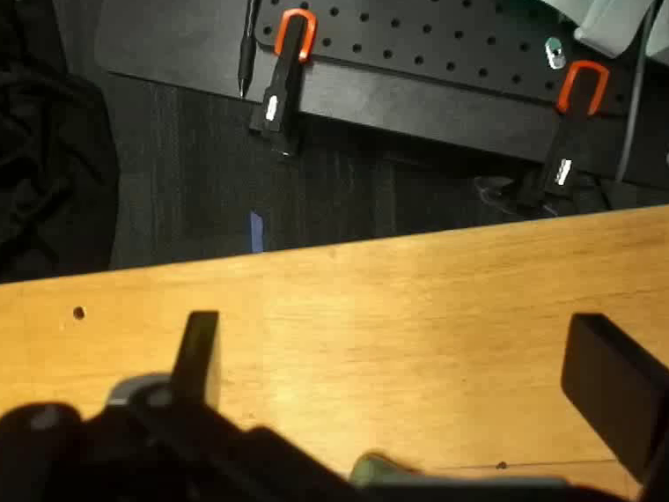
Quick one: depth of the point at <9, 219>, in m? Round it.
Roughly 1.31 m.
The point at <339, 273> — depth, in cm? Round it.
Around 41 cm.
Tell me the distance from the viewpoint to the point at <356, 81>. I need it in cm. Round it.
It's roughly 52 cm from the lens.
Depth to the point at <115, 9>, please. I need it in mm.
525 mm from the camera.
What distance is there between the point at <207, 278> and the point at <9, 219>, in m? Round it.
I'd say 1.09 m.
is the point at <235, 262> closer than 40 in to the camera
yes
